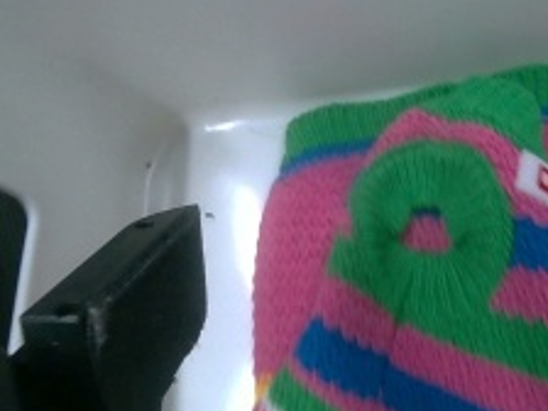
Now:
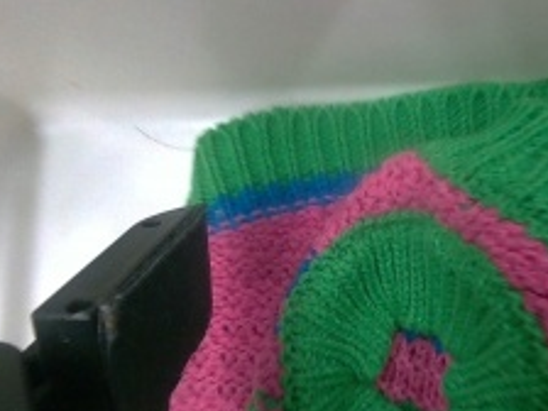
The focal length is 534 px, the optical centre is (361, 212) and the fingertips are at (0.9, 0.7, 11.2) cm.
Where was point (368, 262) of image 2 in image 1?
[393, 166]
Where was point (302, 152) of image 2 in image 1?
[348, 127]
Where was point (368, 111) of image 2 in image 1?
[384, 104]
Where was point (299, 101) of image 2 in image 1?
[344, 100]
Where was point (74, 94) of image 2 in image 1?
[210, 106]
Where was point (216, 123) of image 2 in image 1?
[298, 114]
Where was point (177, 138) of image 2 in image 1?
[271, 129]
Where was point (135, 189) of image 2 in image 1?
[247, 161]
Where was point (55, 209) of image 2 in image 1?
[197, 177]
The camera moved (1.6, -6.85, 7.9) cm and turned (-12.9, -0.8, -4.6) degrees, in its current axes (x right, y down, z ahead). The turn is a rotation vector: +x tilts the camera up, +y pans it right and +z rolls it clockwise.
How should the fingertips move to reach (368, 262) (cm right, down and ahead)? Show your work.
Same point in image 1: (393, 166)
Lens distortion: small
With the camera's turn undone = (393, 166) rotated by (12.9, 0.8, 4.6) degrees = (411, 44)
Disparity in y = 44 - 262 = -218 px
Pixels from centre = 44 - 212 = -168 px
Depth = (focal length * move down - pixels from centre * move ahead) / disparity = (534 * (-6.85) - (-168) * 7.9) / (-218) = (-3657.9 - (-1327.2)) / (-218) = -2330.7 / (-218) = 10.7 cm
Right of the camera = (x - centre x) * depth / focal length = (368 - 361) * 10.7 / 534 = 0.1 cm
Down from the camera = (y - centre y) * depth / focal length = (262 - 212) * 10.7 / 534 = 1.0 cm
From the fingertips = (right, down, depth) - fingertips = (0.1, 1.0, 10.7) - (0.9, 0.7, 11.2) = (-0.8, 0.3, -0.5) cm
Would the fingertips close on that exact spot? yes
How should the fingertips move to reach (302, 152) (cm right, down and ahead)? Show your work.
Same point in image 1: (348, 127)
Lens distortion: small
With the camera's turn undone = (348, 127) rotated by (12.9, 0.8, 4.6) degrees = (367, -4)
Disparity in y = -4 - 152 = -156 px
Pixels from centre = -4 - 212 = -216 px
Depth = (focal length * move down - pixels from centre * move ahead) / disparity = (534 * (-6.85) - (-216) * 7.9) / (-156) = (-3657.9 - (-1706.4)) / (-156) = -1951.5 / (-156) = 12.5 cm
Right of the camera = (x - centre x) * depth / focal length = (302 - 361) * 12.5 / 534 = -1.4 cm
Down from the camera = (y - centre y) * depth / focal length = (152 - 212) * 12.5 / 534 = -1.4 cm
From the fingertips = (right, down, depth) - fingertips = (-1.4, -1.4, 12.5) - (0.9, 0.7, 11.2) = (-2.3, -2.1, 1.3) cm
Would the fingertips close on that exact spot? no
